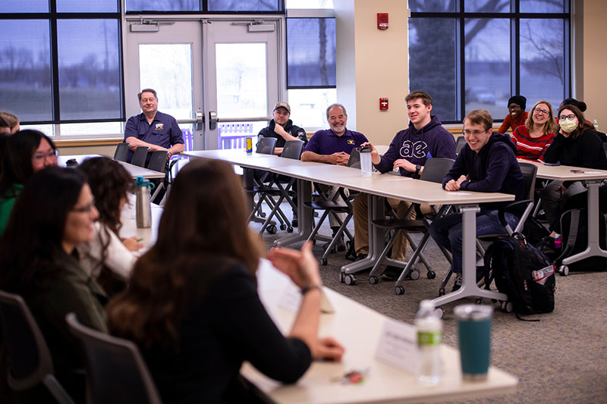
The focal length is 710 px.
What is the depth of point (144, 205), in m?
3.62
